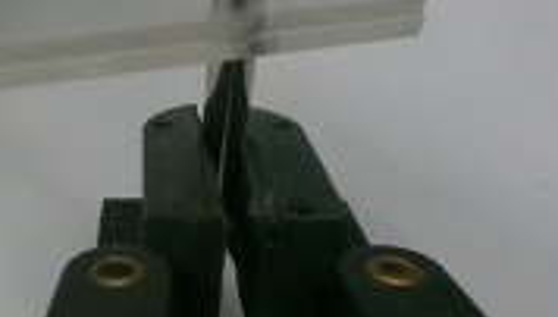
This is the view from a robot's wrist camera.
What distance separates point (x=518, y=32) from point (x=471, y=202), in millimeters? roughly 47 mm
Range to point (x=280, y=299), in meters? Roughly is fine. roughly 0.08 m
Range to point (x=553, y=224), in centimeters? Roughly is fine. roughly 14 cm
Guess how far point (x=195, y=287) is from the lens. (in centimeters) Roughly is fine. roughly 8 cm
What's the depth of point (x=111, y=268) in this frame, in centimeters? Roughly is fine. roughly 7 cm
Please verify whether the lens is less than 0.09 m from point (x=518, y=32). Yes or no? no
